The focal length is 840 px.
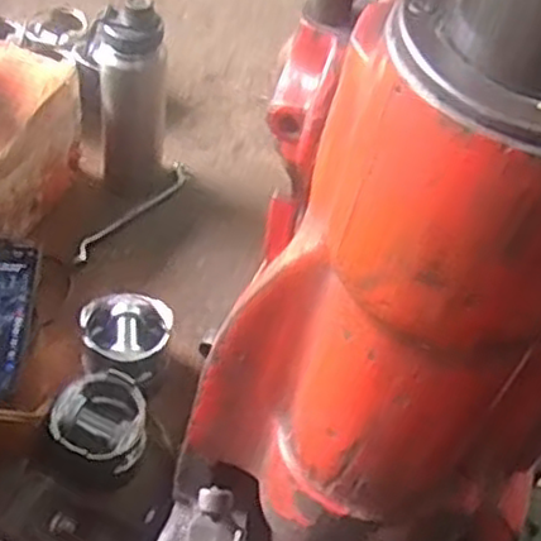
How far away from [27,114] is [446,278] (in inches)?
29.52

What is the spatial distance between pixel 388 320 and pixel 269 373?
11.7cm

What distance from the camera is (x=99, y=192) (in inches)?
43.22

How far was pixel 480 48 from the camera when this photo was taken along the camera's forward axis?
23.2cm

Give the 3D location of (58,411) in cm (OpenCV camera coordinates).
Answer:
(-20.6, 13.6, 80.1)

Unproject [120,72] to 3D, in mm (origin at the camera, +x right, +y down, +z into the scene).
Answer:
(-171, -226, 945)

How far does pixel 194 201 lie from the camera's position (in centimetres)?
107.2

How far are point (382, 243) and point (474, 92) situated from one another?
59mm

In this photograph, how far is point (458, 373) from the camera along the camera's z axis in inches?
12.07

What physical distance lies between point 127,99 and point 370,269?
2.452 ft

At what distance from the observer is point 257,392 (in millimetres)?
413

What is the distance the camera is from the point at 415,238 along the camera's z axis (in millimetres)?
258

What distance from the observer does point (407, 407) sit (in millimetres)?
325

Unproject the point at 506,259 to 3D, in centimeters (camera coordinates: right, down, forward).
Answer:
(6.7, -0.3, 24.8)

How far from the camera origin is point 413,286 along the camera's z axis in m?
0.27

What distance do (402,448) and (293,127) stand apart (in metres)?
0.14

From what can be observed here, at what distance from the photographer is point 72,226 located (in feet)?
3.57
